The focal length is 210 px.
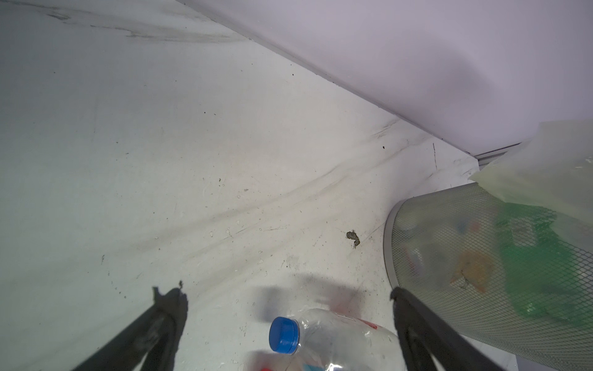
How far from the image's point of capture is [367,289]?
0.340m

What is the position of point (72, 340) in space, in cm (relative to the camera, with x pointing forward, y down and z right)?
(17.2, 12.3, -18.2)

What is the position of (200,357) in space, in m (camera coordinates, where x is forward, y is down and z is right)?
(0.213, 0.167, -0.093)

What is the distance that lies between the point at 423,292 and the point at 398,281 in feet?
0.129

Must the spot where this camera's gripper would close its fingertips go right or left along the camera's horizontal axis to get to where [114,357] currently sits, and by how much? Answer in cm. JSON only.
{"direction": "left", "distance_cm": 5.1}

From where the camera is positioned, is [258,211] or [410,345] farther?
[258,211]

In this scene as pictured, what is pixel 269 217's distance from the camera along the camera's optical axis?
0.918 feet

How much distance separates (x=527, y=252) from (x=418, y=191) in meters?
0.248

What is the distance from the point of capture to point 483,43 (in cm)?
34.7

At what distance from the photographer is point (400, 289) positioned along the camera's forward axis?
0.097 m

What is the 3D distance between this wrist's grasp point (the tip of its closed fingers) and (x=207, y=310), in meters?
0.176

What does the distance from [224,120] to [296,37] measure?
0.659 feet

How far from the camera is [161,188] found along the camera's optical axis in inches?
8.87

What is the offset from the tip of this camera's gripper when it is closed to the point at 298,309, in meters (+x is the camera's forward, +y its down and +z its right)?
(0.179, 0.107, 0.008)

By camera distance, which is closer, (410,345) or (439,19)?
(410,345)

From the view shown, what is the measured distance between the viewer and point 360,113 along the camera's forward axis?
425mm

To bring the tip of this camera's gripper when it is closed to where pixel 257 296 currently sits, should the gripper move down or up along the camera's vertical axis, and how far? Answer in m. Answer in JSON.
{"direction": "down", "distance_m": 0.079}

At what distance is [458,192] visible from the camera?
32.8cm

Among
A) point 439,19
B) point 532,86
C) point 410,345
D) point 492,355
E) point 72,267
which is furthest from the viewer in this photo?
point 492,355

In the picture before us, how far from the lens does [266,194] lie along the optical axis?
28.4 centimetres

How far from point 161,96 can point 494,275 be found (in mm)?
450

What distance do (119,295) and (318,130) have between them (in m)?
0.320

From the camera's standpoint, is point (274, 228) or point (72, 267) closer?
point (72, 267)

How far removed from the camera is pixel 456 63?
387 millimetres

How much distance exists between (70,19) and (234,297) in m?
0.328

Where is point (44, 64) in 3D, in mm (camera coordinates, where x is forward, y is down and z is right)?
(199, -106, -237)

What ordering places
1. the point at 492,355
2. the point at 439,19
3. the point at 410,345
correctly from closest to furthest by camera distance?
the point at 410,345, the point at 439,19, the point at 492,355
